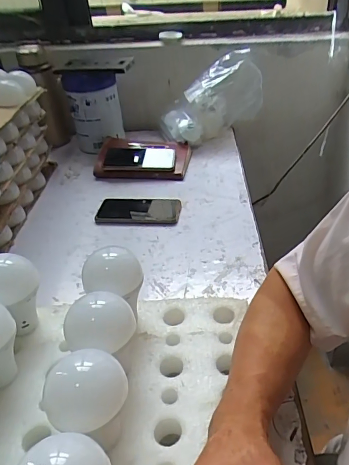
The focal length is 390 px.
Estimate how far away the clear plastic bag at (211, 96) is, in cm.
103.8
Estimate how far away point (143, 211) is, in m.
0.784
